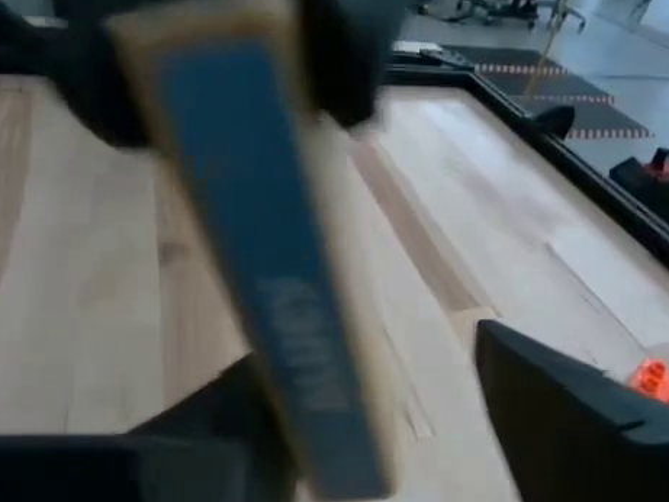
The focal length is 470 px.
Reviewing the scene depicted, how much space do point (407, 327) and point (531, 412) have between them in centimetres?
22.4

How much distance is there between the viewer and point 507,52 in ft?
11.969

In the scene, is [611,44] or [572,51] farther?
[611,44]

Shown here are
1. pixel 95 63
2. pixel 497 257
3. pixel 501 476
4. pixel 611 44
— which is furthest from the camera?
pixel 611 44

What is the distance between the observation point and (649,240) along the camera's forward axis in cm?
40.6

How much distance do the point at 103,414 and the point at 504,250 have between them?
11.81 inches

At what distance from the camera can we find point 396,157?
46.9cm

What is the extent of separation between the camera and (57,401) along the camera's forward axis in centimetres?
23.2

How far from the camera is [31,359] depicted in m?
0.248

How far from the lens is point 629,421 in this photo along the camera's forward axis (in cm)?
5.9

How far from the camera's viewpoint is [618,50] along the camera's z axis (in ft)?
13.673

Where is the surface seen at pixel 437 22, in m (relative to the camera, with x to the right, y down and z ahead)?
(0.890, -1.968, 4.030)

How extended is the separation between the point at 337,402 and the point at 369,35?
4.7 cm

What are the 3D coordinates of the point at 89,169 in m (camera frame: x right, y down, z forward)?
(-0.194, -0.065, 0.382)

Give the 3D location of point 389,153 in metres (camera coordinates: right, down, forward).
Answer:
(0.056, -0.098, 0.474)

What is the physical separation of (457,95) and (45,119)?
0.475 meters

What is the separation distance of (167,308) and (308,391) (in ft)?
0.789

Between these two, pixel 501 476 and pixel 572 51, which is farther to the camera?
pixel 572 51

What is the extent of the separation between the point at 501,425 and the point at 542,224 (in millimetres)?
365

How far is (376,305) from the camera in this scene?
31.0 cm

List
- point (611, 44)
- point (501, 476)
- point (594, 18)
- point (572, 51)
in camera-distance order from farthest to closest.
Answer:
1. point (594, 18)
2. point (611, 44)
3. point (572, 51)
4. point (501, 476)

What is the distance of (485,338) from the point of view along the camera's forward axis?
0.097 metres

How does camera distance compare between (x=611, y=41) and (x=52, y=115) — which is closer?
(x=52, y=115)
